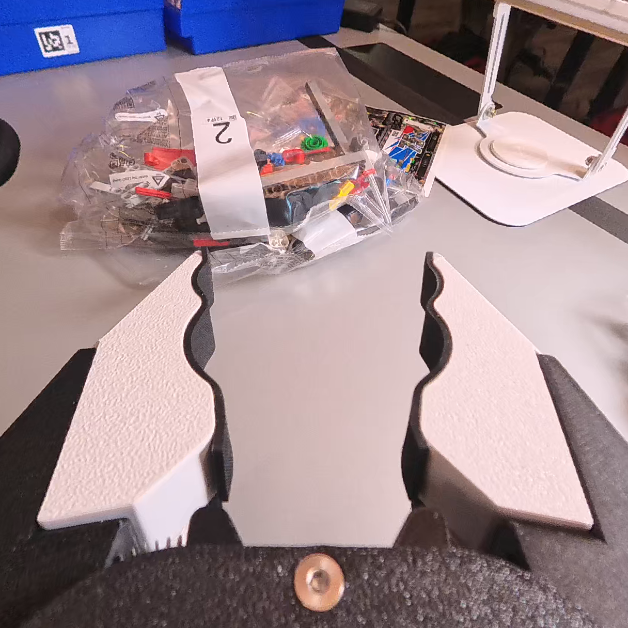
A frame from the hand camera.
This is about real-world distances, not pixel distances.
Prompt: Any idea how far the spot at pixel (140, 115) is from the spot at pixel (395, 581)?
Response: Best guess: 355 mm.

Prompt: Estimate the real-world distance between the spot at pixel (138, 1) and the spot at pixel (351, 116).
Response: I get 366 mm.

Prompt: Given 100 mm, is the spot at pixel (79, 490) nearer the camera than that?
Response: yes

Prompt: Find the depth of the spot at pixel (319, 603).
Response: Approximately 52 mm.

